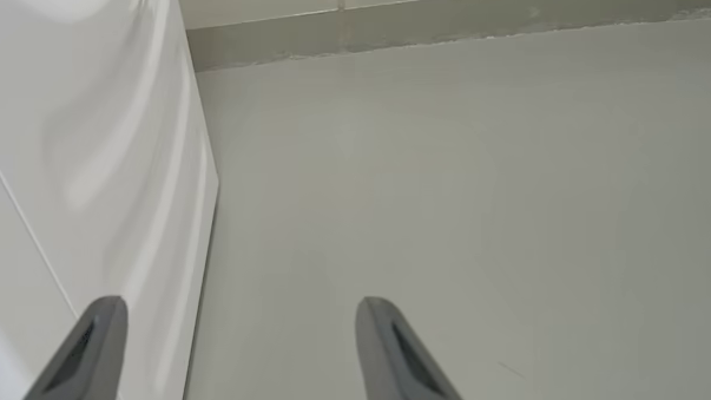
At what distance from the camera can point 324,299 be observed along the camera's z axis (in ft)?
1.948

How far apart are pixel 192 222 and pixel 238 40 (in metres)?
0.479

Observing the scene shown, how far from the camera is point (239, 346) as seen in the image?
55.0 centimetres

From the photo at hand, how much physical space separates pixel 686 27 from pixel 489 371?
689mm

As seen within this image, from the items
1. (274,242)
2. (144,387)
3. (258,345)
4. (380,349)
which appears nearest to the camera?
(380,349)

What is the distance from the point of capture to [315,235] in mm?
665

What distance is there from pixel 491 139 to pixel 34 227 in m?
0.627

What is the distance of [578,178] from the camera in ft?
2.366

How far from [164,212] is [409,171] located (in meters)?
0.355

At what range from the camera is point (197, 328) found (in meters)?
0.563

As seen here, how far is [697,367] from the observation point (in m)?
0.533

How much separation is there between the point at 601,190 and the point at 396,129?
0.253 metres

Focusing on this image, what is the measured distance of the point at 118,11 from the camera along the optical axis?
15.45 inches

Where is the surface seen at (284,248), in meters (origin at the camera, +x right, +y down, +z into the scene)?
(-0.079, 0.054, 0.651)

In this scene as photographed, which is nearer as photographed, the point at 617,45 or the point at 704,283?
the point at 704,283

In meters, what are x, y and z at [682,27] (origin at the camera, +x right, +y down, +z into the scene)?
(0.466, -0.251, 0.965)

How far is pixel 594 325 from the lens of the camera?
56.8 centimetres

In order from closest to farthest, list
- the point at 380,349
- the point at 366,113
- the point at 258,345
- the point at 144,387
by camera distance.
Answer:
the point at 380,349 → the point at 144,387 → the point at 258,345 → the point at 366,113

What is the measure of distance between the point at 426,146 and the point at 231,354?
15.03 inches

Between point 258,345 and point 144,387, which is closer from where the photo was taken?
point 144,387

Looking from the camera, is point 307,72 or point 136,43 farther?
point 307,72

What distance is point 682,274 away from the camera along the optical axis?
2.001 ft

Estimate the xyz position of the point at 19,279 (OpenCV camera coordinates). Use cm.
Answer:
(-15.3, 3.6, 23.9)
